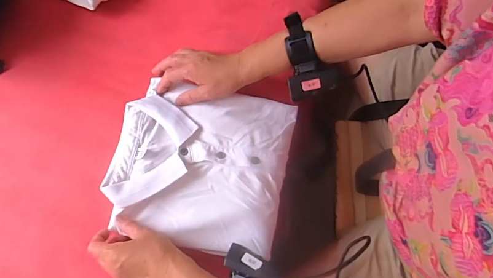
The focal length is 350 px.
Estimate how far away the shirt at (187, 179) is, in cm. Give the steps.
Endpoints: (101, 182), (277, 216)
Real size ≈ 26.4 cm
Size in pixels = √((277 − 101)² + (216 − 182)²) = 179 px
Distance from the camera = focal length × real size / size in pixels = 350 × 26.4 / 179 = 51.6 cm
